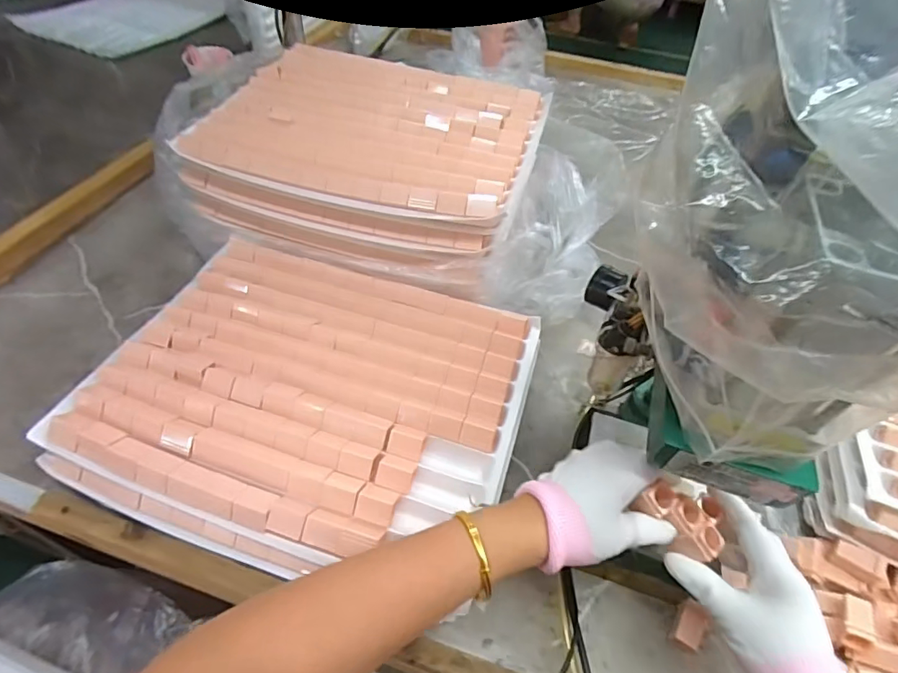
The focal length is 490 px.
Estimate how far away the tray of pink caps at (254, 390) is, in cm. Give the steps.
Endpoints: (73, 390), (496, 499)
True span ≈ 42.7 cm
Apparent span = √((496 − 73)² + (499 − 390)²) = 437 px
Distance = focal length × true span / apparent span = 490 × 42.7 / 437 = 47.9 cm
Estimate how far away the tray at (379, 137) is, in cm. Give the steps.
Endpoints: (174, 136), (509, 202)
True span ≈ 41.8 cm
Apparent span = √((509 − 174)² + (202 − 136)²) = 341 px
Distance = focal length × true span / apparent span = 490 × 41.8 / 341 = 60.1 cm
